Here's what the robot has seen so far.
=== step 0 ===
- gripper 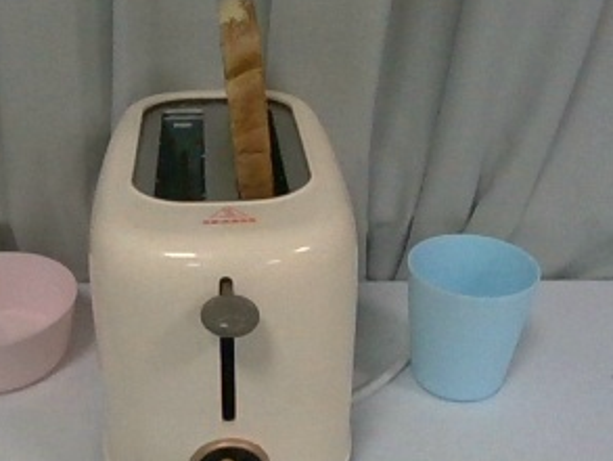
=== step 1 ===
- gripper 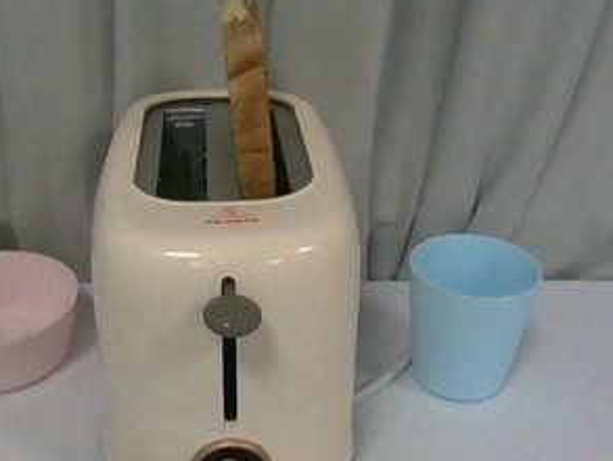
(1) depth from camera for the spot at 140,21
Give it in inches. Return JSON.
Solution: {"answer_in": 19.6}
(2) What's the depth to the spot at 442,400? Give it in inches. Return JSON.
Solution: {"answer_in": 20.4}
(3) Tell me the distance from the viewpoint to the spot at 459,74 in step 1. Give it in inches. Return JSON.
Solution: {"answer_in": 21.1}
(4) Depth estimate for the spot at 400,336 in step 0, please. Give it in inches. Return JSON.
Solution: {"answer_in": 22.6}
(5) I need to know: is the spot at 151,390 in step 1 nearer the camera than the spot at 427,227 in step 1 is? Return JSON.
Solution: {"answer": true}
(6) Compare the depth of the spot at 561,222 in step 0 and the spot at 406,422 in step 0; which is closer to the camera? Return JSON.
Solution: {"answer": "spot at 406,422 in step 0"}
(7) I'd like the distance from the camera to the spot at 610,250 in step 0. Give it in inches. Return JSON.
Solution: {"answer_in": 25.2}
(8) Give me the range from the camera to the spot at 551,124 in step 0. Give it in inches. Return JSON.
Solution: {"answer_in": 22.1}
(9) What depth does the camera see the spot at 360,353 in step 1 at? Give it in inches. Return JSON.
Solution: {"answer_in": 21.9}
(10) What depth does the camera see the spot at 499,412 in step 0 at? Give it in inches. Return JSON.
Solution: {"answer_in": 20.2}
